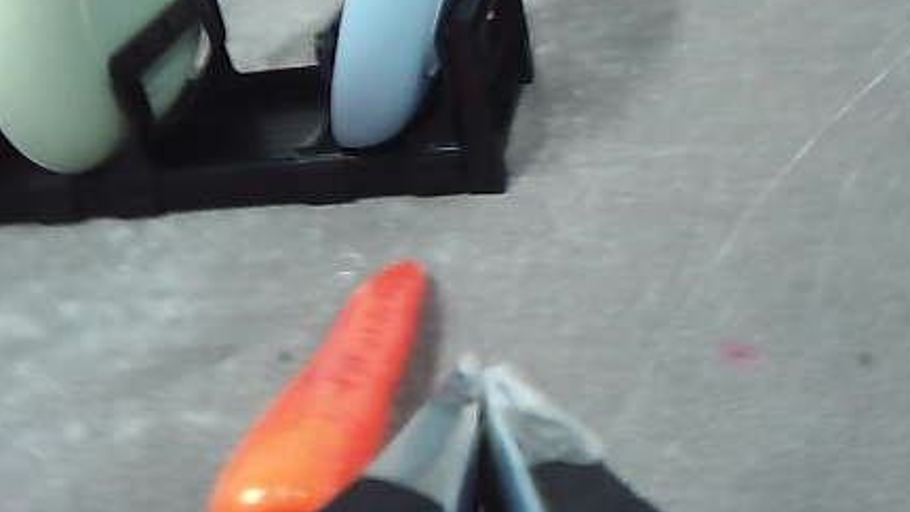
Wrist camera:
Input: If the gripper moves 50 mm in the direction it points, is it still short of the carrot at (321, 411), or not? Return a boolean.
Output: True
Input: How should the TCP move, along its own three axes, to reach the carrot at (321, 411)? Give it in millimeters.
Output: Move 46 mm left, 81 mm down and 117 mm forward.
